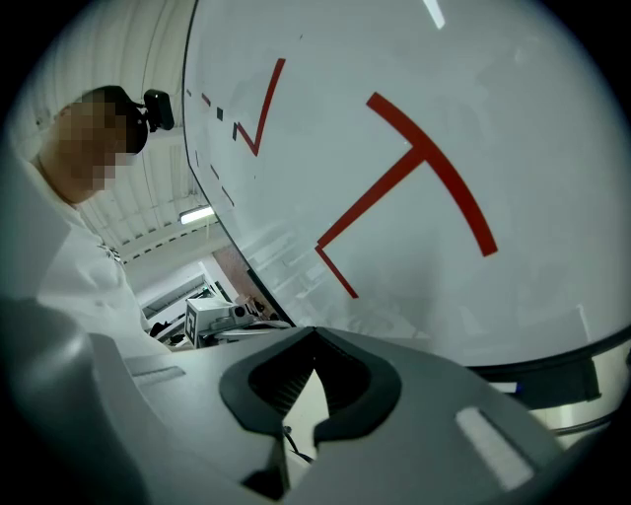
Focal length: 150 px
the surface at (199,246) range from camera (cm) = 232.5
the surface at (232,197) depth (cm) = 29.1
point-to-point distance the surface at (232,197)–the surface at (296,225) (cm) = 21.0
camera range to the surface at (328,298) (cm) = 22.0
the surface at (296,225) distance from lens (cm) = 18.3
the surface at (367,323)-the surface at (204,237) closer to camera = surface at (367,323)
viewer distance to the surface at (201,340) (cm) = 15.5
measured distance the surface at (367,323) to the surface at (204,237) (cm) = 312.1
